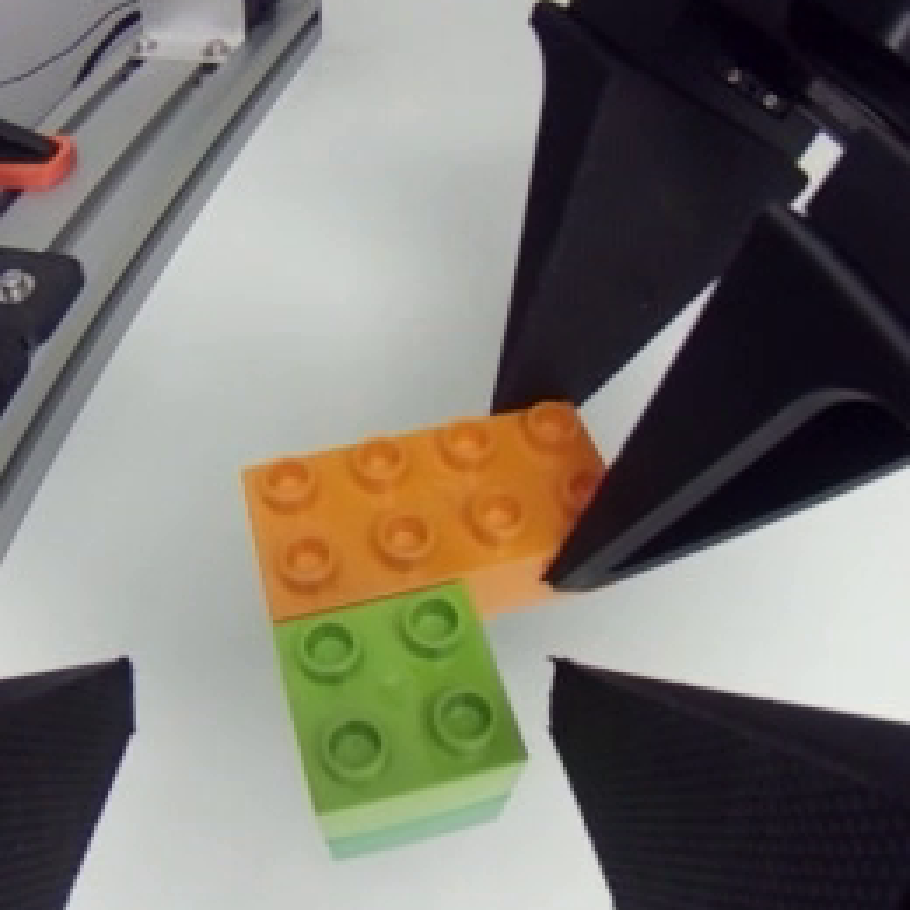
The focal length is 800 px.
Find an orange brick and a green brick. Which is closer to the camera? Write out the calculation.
Orange brick: at (428, 509), depth ≈ 13.5 cm
Green brick: at (411, 747), depth ≈ 11.0 cm
Compare the depths: 11.0 < 13.5
Answer: green brick
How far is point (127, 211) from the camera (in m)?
0.280
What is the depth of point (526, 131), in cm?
38.4
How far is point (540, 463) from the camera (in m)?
0.139
